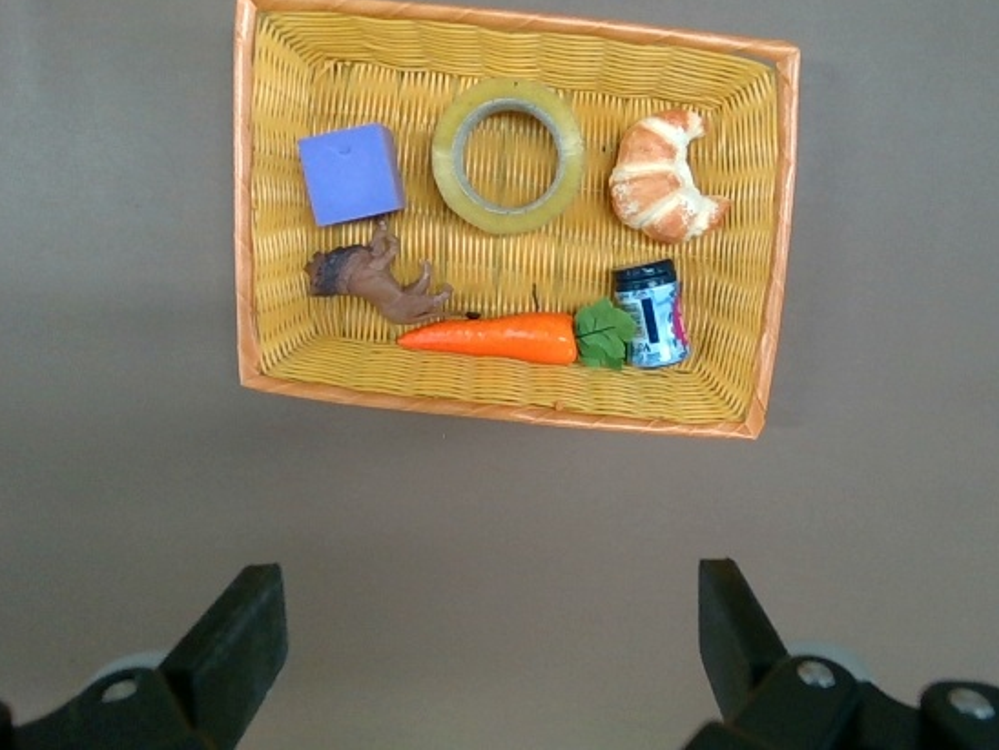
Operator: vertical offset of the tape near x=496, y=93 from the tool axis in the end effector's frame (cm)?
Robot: 17.7 centimetres up
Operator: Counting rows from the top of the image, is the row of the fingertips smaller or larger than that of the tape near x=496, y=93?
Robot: larger
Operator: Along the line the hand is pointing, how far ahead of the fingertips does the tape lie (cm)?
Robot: 36.2 centimetres
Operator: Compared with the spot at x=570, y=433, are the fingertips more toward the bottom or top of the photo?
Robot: bottom
